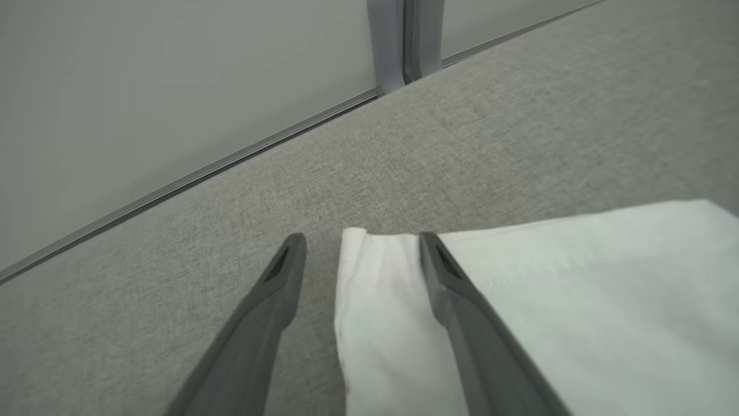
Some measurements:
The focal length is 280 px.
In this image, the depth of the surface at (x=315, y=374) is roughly 3.6 in.
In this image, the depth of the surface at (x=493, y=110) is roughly 4.9 in.
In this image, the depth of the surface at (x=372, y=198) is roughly 4.5 in.
